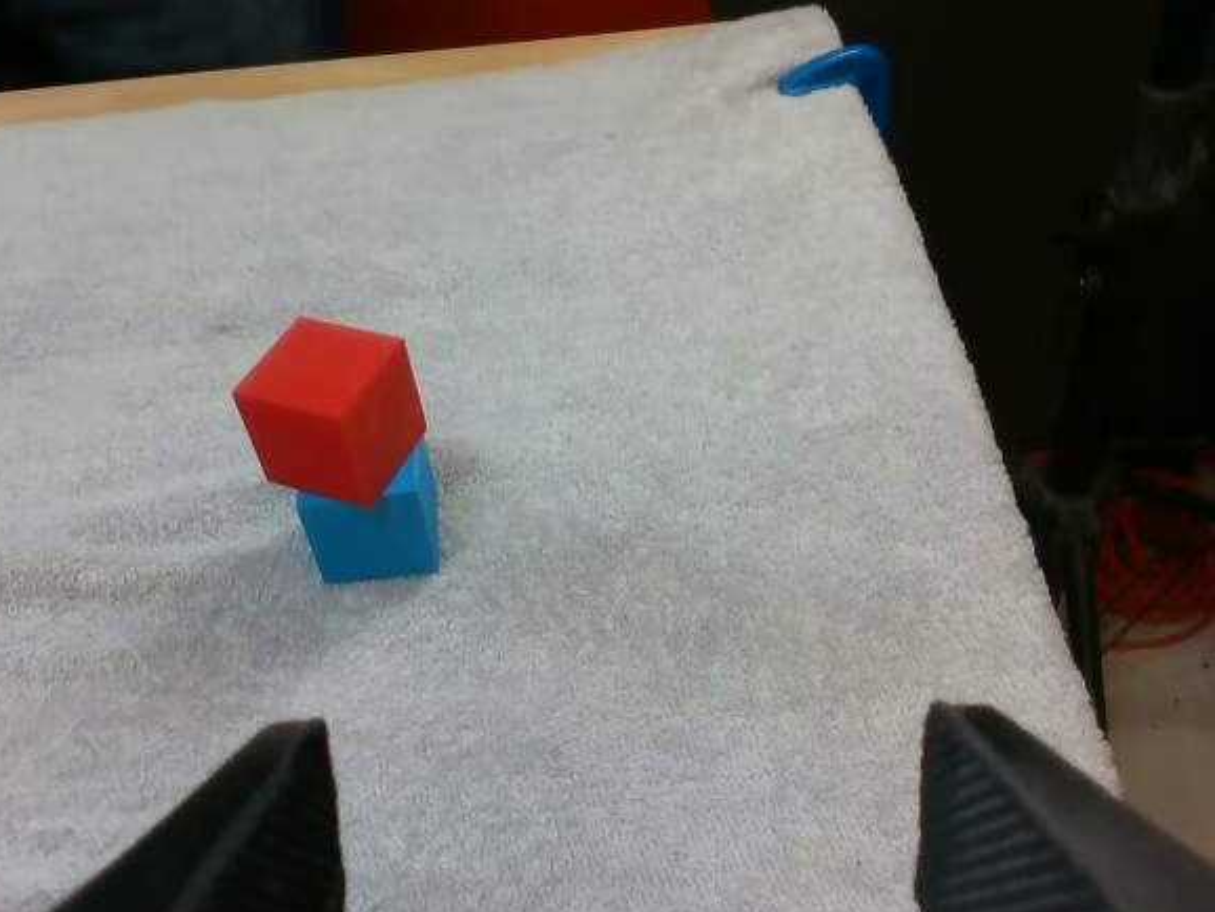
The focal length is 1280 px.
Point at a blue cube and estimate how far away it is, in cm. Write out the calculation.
Position in the image: (385, 541)
Edge pixels: (314, 550), (436, 503)
Apparent size = sqrt((436 - 314)^2 + (550 - 503)^2) = 131 px
Physical size ≈ 4.3 cm
Distance from the camera = focal length * physical size / apparent size = 1280 * 4.3 / 131 = 42.0 cm
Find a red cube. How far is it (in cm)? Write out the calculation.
Position in the image: (328, 404)
Edge pixels: (239, 387), (422, 432)
Apparent size = sqrt((422 - 239)^2 + (432 - 387)^2) = 188 px
Physical size ≈ 6.1 cm
Distance from the camera = focal length * physical size / apparent size = 1280 * 6.1 / 188 = 41.5 cm
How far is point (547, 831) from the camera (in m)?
0.363
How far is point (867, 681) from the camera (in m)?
0.389
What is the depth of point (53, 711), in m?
0.407
